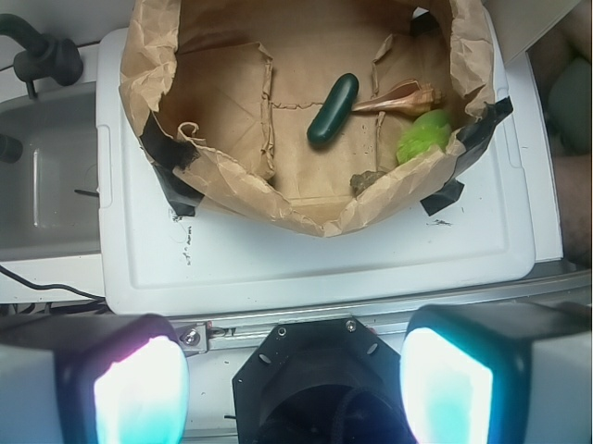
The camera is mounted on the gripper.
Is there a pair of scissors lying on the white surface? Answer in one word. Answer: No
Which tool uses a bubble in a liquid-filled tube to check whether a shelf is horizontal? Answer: A spirit level
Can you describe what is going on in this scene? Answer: An open brown paper bag, with black tape on its sides, sits on a white plastic lid or tray and holds a few small objects. A grey basin-like area with a dark fitting is on the left, and two gripper fingers with glowing tips reach in from the bottom.
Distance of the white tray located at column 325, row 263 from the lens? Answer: 11.0 in.
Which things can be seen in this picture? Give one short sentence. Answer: There is a paper bag with black tape, a dark green rounded object, a brown shell-like object, a bright green object, a small brownish lump, a white lid or tray and a grey basin.
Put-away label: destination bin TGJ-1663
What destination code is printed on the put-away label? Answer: TGJ-1663
